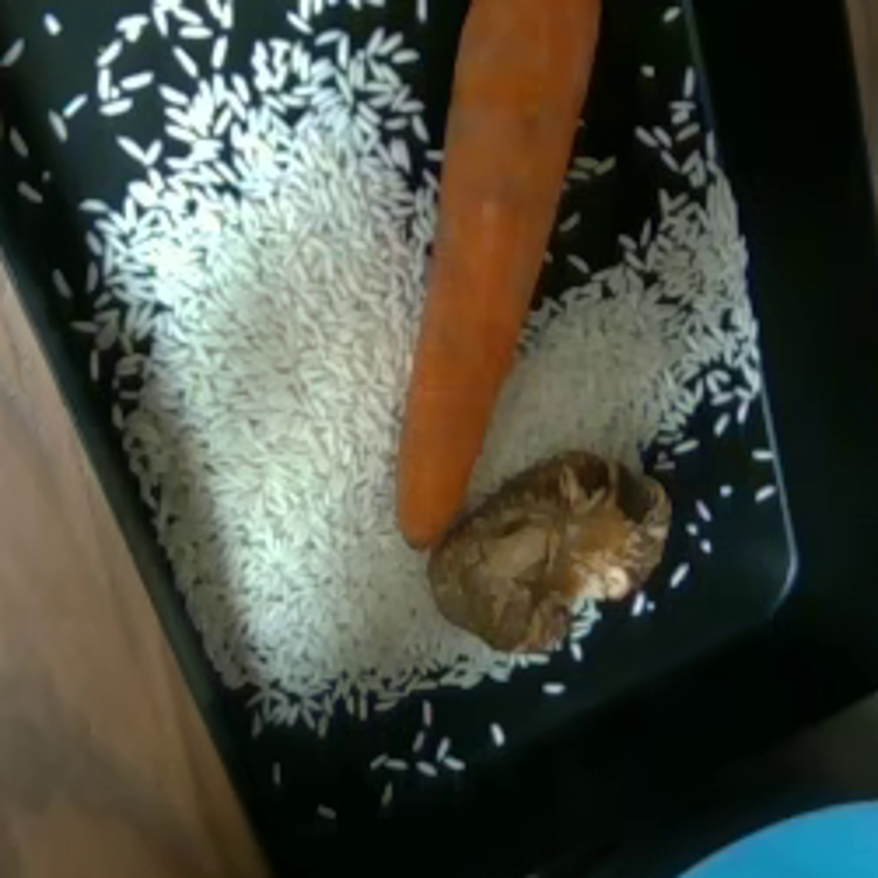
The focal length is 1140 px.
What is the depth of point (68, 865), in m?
0.288
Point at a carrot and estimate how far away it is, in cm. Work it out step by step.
Position in the image: (536, 8)
Edge pixels: (438, 235), (540, 258)
Size in pixels = sqrt((540 - 438)**2 + (258 - 235)**2) = 105 px
True size ~ 2.3 cm
Distance from the camera = focal length * true size / size in pixels = 1140 * 2.3 / 105 = 25.0 cm
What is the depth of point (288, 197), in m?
0.254
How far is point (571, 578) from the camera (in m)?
0.283
